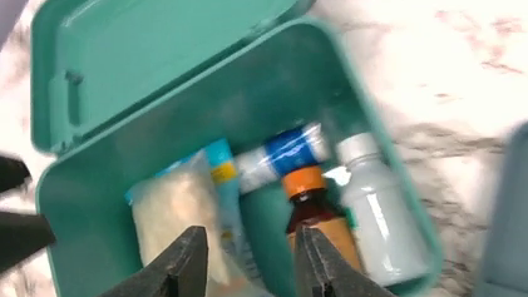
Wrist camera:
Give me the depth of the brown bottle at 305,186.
approximately 33.7 centimetres
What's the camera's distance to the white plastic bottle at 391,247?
approximately 30.3 centimetres
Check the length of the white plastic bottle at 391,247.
approximately 9.9 centimetres
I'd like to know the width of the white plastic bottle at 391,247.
approximately 3.5 centimetres
